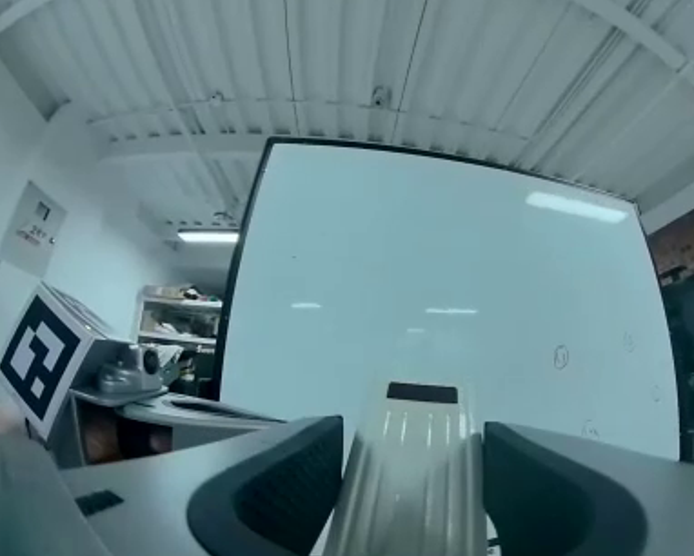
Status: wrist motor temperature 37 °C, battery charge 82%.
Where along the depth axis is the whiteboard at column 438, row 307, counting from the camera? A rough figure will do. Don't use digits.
Four hundred eighty millimetres.

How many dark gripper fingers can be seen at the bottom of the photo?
There are two dark gripper fingers.

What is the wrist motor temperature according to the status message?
The wrist motor temperature is 37 °C.

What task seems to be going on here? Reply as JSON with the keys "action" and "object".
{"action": "gripping", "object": "pale ribbed item"}

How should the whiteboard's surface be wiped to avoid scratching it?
Wipe it gently with a soft, clean cloth or a felt pad.

